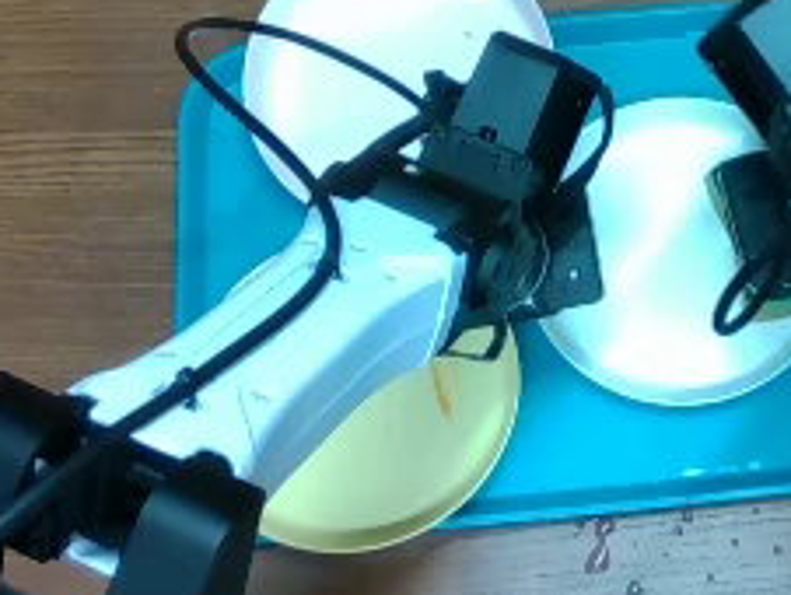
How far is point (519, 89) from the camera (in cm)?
70.4
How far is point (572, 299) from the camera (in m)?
0.815
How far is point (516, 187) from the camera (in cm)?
69.8
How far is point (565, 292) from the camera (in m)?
0.816
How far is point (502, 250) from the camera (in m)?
0.648
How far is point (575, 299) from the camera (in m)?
0.815
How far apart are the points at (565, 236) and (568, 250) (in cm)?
0.7
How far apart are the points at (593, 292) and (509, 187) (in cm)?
13.3
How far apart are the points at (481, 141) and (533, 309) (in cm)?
14.3
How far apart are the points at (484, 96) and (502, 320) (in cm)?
15.7
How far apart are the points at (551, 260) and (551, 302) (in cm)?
2.1
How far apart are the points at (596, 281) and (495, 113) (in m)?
0.145
